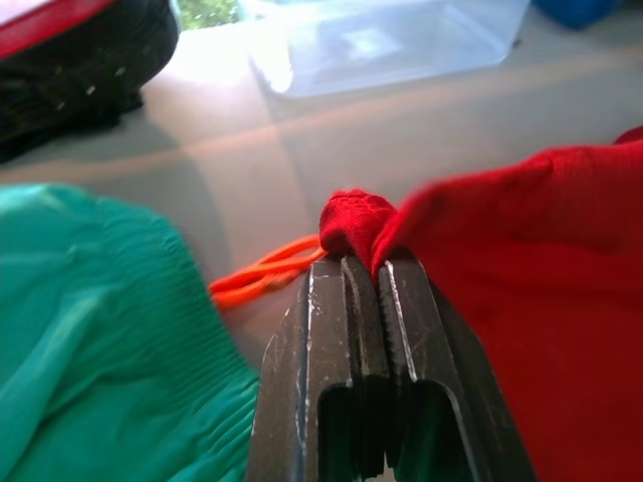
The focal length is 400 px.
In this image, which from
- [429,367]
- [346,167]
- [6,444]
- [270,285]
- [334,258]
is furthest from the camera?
[346,167]

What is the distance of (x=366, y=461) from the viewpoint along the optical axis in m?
0.06

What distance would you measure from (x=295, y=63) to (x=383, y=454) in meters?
0.26

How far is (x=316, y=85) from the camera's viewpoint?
28.5cm

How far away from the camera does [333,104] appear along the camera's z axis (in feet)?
0.91

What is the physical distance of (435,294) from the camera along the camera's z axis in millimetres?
68

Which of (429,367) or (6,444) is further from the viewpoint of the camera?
(6,444)

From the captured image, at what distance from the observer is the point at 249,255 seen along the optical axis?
0.18 metres

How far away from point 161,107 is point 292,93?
9.5cm

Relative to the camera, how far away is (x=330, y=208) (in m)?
0.10

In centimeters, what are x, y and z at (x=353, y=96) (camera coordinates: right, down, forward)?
(2.2, -10.3, 28.4)

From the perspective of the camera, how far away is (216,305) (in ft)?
0.56

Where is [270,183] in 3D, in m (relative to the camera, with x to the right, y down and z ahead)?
(-0.029, -0.032, 0.225)

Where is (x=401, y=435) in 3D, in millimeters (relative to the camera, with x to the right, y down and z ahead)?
(12, 30, 60)

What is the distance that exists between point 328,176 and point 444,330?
0.17m

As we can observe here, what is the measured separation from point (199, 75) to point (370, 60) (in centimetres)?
13.6

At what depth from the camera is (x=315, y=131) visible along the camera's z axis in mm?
257

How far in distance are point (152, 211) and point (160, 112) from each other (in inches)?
4.04

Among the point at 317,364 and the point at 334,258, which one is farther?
the point at 334,258

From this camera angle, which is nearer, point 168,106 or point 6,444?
point 6,444

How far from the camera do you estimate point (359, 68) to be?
28.7 centimetres

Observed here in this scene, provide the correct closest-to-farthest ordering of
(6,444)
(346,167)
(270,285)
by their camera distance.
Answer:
(6,444) < (270,285) < (346,167)

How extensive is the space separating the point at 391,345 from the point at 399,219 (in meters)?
0.03
